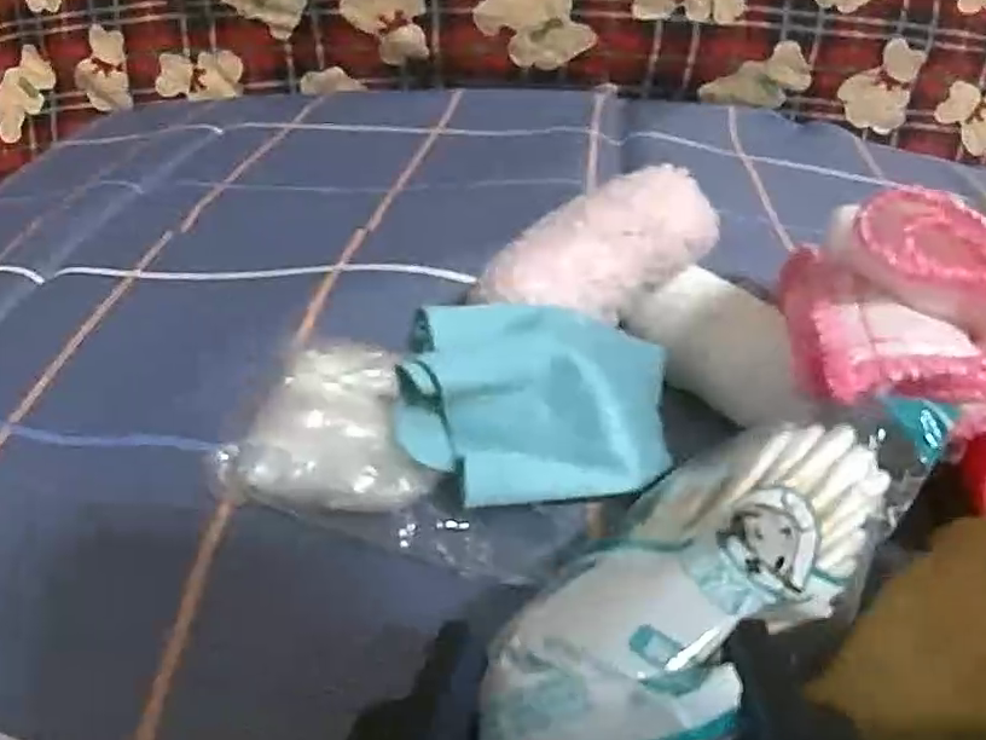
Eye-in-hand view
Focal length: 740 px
So if the pink towel seen at (922, 296) were to go to where the blue cloth seen at (526, 400) is, what's that move in the camera's left/right, up/down and forward/back? Report lengths in centimeters.
Answer:
left by 8.3cm; down by 2.1cm; forward by 1.9cm
Is the width of the blue cloth seen at (526, 400) larger than 2cm?
Answer:
yep
